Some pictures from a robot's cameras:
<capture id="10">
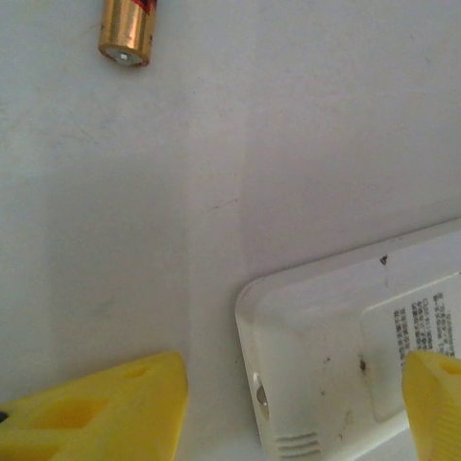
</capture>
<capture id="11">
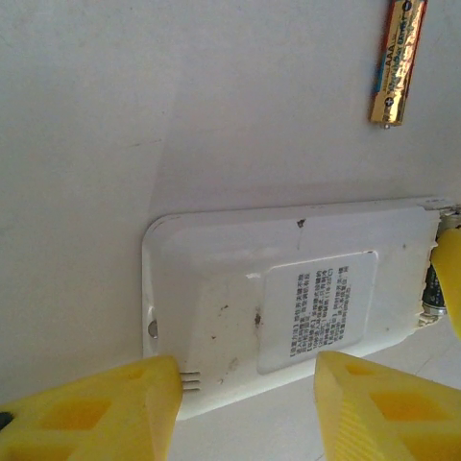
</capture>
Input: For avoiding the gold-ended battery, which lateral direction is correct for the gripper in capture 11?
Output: left
